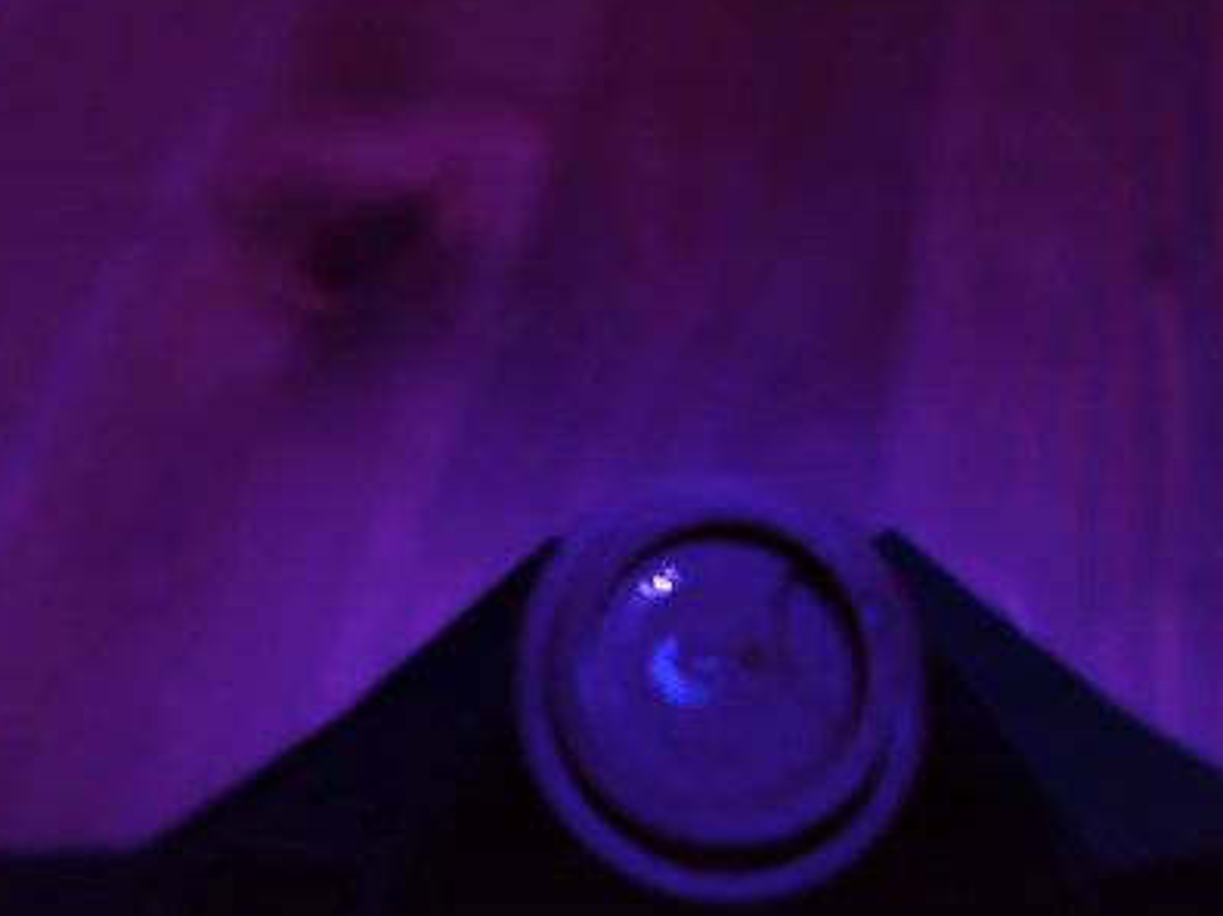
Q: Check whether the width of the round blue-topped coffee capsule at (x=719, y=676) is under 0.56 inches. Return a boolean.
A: false
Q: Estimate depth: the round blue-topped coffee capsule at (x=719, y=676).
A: Around 9.5 centimetres.
